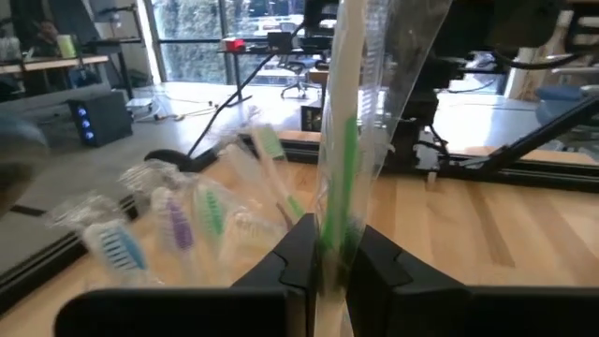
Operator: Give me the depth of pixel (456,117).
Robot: It's about 10.7 ft away.
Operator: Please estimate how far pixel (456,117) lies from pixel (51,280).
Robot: Somewhere around 11.8 ft.
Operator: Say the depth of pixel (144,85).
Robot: Estimated at 15.3 ft.
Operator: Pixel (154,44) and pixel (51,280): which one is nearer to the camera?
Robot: Should be pixel (51,280).
